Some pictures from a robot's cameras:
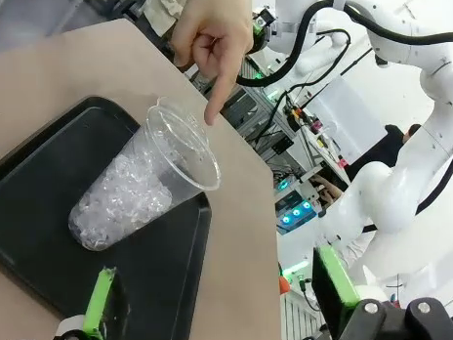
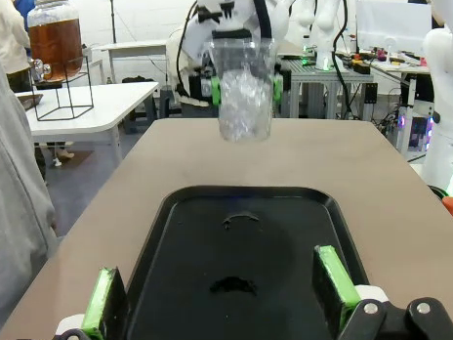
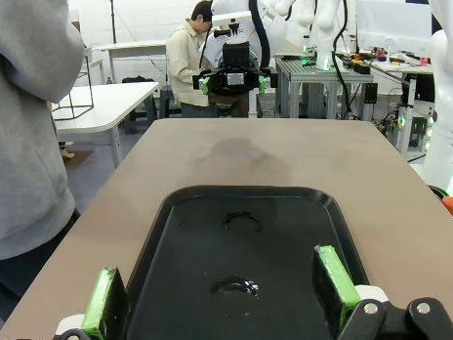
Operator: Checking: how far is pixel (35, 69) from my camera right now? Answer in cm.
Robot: 41.4 centimetres
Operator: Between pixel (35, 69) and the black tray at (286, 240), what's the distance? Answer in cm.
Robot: 41.0 centimetres
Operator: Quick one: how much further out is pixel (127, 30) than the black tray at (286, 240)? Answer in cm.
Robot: 318.5 centimetres
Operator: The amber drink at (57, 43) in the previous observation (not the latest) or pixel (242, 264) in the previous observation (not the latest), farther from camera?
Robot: the amber drink at (57, 43) in the previous observation (not the latest)
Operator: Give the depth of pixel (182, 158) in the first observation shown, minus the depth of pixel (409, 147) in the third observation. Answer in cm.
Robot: -224.7 centimetres
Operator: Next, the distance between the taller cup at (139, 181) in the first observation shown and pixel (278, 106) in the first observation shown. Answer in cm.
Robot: 221.7 centimetres
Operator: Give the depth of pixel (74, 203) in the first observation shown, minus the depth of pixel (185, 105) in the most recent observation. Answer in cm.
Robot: -218.4 centimetres
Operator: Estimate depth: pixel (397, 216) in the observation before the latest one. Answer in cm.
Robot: 50.4 centimetres
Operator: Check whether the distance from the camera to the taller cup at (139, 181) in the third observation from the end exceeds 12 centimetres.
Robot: yes
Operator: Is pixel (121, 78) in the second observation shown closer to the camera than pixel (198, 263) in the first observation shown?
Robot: no
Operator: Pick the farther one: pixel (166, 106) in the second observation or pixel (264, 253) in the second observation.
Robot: pixel (166, 106) in the second observation
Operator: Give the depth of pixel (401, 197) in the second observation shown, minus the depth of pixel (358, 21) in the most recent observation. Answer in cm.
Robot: -183.8 centimetres
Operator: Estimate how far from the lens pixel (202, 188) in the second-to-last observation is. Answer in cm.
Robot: 57.4 centimetres
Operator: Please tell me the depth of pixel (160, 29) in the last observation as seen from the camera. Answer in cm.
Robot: 361.5 centimetres
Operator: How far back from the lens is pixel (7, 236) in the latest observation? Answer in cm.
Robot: 45.8 centimetres
